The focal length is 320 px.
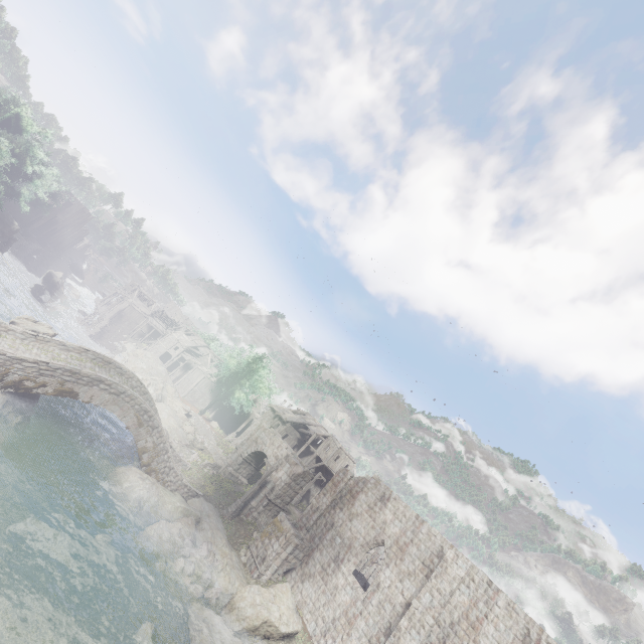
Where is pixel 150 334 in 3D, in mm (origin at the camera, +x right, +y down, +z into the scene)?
(-40827, 2993, 76625)

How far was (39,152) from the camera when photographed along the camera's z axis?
36.0 m

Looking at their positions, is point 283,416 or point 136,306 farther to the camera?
point 136,306

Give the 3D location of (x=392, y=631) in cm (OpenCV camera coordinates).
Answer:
(395, 1724, 1794)

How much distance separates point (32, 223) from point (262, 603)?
83.3 meters

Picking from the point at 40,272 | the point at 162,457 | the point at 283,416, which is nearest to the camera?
the point at 162,457

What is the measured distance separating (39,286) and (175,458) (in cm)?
3640

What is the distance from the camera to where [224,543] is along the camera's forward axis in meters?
22.2

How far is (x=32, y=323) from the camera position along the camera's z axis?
25.8 m

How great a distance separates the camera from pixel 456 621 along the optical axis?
17016 millimetres

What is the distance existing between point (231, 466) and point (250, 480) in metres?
5.26

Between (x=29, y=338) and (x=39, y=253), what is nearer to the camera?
(x=29, y=338)

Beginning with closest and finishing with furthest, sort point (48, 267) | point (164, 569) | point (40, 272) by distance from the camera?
point (164, 569) < point (40, 272) < point (48, 267)

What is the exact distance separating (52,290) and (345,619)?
54218 mm

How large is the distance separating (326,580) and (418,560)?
638 cm

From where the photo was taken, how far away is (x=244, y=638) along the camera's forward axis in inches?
662

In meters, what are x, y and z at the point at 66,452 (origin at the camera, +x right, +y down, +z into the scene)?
(-15.56, 7.95, 19.64)

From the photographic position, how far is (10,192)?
35875 mm

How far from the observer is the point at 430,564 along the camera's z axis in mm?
19375

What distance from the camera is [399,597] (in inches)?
744

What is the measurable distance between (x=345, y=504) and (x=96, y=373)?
19.4 m

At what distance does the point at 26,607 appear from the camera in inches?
441
